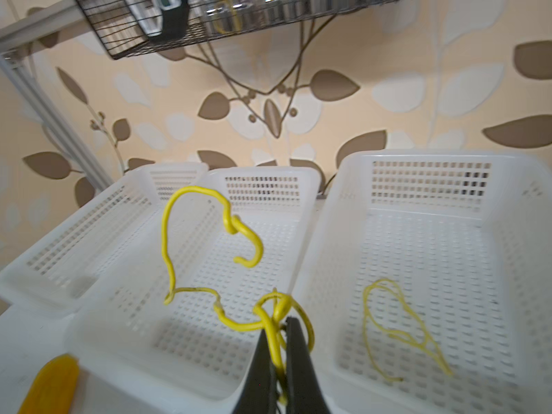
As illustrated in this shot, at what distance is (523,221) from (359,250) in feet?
0.68

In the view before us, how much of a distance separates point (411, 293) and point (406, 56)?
1.077ft

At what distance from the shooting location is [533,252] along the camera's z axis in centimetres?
26.6

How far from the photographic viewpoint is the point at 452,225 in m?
0.38

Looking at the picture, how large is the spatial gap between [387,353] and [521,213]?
0.810 feet

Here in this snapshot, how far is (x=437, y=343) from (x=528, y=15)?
0.41 metres

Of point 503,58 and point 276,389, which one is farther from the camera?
point 503,58

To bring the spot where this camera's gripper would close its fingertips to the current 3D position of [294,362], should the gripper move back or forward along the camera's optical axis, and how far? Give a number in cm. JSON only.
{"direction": "back", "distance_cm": 2.4}

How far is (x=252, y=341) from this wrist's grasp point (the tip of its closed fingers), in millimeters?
265

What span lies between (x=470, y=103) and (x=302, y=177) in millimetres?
289

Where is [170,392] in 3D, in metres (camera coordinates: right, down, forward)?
(-0.094, 0.156, 0.215)

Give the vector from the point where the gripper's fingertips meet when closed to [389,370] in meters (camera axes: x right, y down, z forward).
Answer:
(0.128, 0.125, 0.170)

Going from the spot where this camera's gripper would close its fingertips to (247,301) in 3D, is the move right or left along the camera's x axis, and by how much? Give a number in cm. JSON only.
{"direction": "left", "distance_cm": 4.5}

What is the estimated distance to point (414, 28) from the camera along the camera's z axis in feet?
1.06

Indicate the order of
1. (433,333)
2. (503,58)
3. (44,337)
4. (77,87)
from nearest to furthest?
(433,333) < (503,58) < (44,337) < (77,87)

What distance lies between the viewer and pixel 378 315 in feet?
1.01

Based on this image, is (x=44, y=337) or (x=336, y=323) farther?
(x=44, y=337)

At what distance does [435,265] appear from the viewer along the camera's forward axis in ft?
1.10

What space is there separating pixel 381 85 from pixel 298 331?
411 mm

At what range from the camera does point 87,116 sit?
598mm

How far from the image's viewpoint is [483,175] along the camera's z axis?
13.58 inches

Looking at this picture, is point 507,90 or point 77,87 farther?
point 77,87

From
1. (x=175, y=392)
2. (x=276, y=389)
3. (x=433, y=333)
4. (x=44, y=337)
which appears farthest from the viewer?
(x=44, y=337)

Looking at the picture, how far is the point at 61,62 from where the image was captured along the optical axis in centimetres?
51.6

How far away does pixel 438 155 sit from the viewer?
0.36 metres

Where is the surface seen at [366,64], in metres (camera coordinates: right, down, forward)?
(0.146, -0.215, 0.366)

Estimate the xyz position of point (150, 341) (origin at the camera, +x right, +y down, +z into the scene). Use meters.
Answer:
(-0.191, 0.190, 0.362)
